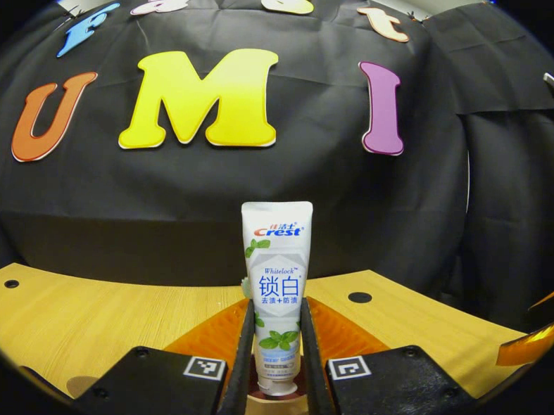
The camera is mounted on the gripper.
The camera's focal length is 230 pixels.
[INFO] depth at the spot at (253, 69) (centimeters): 42
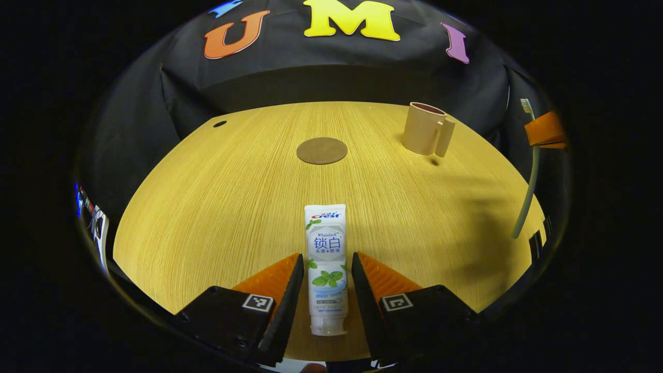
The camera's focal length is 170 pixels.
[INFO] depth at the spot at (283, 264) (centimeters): 12
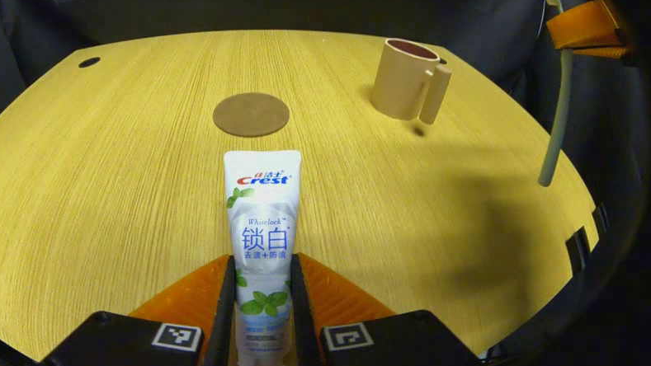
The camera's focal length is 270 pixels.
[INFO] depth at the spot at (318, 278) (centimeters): 12
